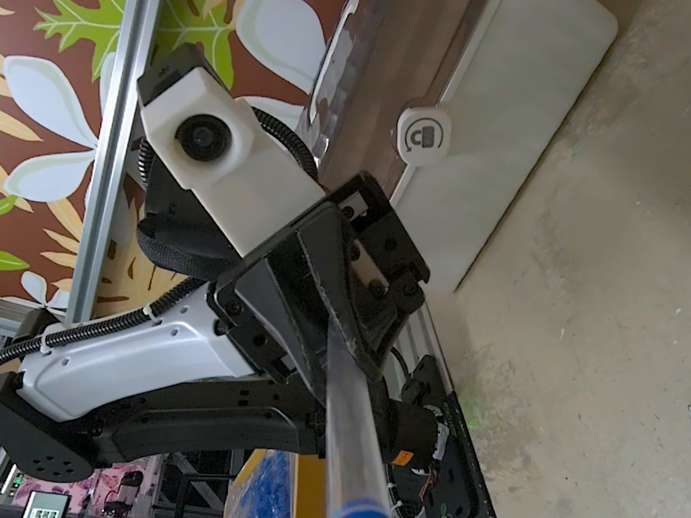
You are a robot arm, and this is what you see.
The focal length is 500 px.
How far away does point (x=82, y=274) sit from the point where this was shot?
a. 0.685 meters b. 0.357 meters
a
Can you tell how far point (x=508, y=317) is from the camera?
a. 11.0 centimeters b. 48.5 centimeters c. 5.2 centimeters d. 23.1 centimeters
b
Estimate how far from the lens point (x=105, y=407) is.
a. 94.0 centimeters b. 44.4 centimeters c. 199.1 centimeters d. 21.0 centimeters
b
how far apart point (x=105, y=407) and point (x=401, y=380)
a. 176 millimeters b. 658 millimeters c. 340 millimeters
c
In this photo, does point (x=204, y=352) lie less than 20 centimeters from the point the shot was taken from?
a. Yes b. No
b
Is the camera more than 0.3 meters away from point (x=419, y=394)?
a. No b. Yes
b
